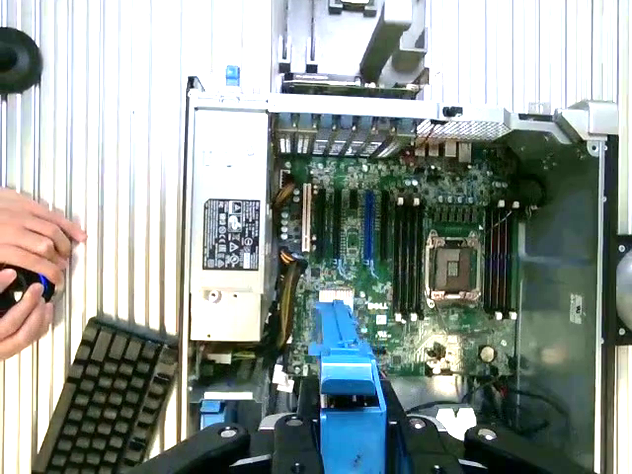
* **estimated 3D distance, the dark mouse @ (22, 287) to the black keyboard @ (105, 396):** 16.7 cm.
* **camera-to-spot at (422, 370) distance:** 51.3 cm.
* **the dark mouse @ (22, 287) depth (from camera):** 46.8 cm.
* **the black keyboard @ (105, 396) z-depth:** 46.7 cm.
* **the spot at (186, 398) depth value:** 34.5 cm.
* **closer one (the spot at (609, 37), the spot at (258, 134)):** The spot at (258, 134).
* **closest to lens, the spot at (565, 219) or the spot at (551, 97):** The spot at (565, 219).
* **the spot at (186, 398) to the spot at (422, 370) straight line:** 30.9 cm.
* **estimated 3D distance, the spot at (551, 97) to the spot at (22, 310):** 74.0 cm.
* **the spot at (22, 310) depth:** 44.6 cm.
